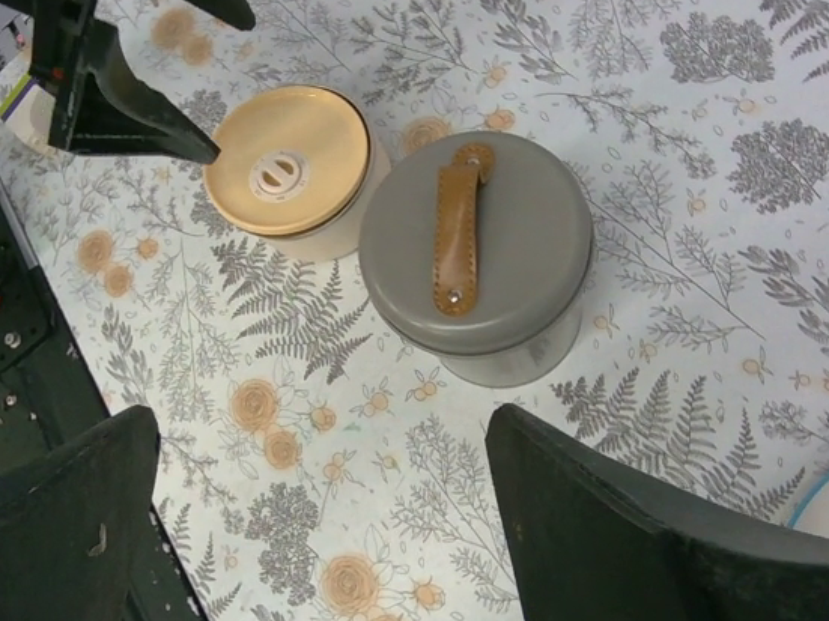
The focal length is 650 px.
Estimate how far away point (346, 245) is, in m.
0.47
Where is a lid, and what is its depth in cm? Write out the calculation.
Pixel: (533, 235)
Edges: (360, 243), (592, 243)
Size in pixels = 592 - 360 = 232 px
Real size ~ 10.4 cm
Distance from the camera = focal length * real size / size in pixels = 650 * 10.4 / 232 = 29.1 cm
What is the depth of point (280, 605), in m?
0.46
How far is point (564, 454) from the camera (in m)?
0.11
